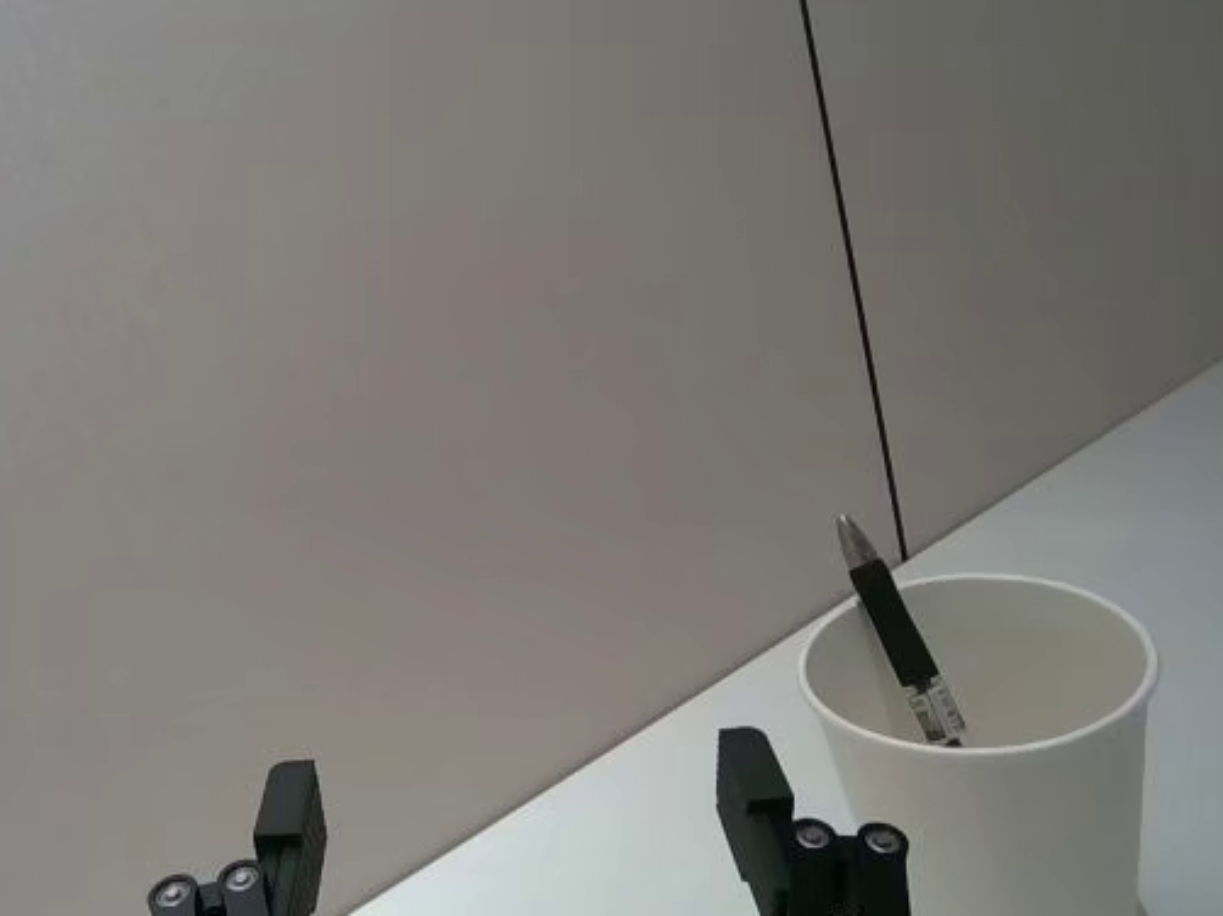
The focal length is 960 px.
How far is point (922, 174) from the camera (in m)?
0.514
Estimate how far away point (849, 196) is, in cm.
49.1
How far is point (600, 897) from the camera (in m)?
0.378
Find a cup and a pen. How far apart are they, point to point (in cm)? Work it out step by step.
Cup: at (1022, 819), depth ≈ 23.7 cm
Pen: at (912, 666), depth ≈ 28.8 cm
Difference across the image ≈ 2.8 cm
Depth difference = 28.8 - 23.7 = 5.1 cm
Distance = sqrt(difference across the image^2 + depth difference^2) = sqrt(2.8^2 + 5.1^2) = 5.8 cm
